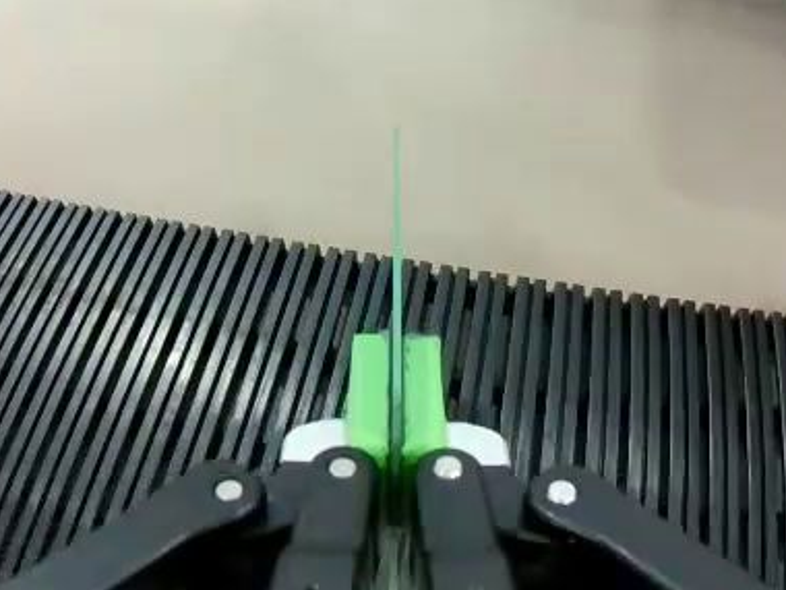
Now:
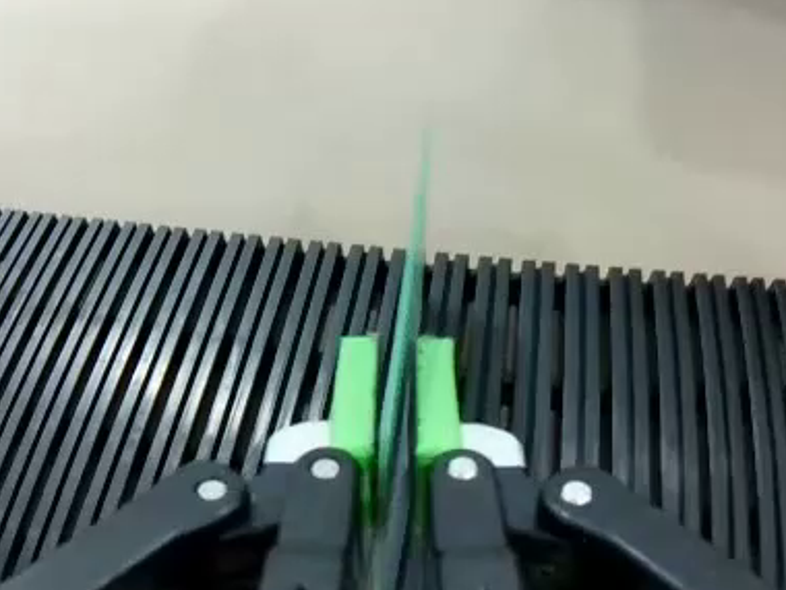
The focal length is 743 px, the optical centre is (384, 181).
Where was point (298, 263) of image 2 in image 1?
[318, 267]
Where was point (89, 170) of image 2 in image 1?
[118, 162]
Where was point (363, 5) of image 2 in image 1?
[379, 15]
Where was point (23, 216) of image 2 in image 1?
[59, 206]
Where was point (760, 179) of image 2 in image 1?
[736, 210]
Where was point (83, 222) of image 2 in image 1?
[117, 216]
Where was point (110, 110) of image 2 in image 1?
[137, 104]
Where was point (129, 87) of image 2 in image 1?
[155, 82]
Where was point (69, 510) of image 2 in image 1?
[107, 482]
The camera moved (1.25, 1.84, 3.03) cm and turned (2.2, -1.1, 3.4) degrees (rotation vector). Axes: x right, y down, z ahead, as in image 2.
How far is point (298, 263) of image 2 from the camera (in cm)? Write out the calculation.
In image 1: (318, 267)
Lens distortion: small
Without the rotation = (318, 267) rotated by (-2.2, 1.1, -3.4) degrees = (338, 299)
Shift in x = 338 - 298 = 40 px
Pixels from centre = 338 - 384 = -46 px
Depth = (focal length * move right - pixels from centre * move ahead) / shift = (743 * 1.25 - (-46) * 3.03) / 40 = (928.75 - (-139.38)) / 40 = 1068.13 / 40 = 26.7 cm
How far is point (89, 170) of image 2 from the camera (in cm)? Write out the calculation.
In image 1: (118, 162)
Lens distortion: too large to triangulate
Depth by eye: about 35.1 cm
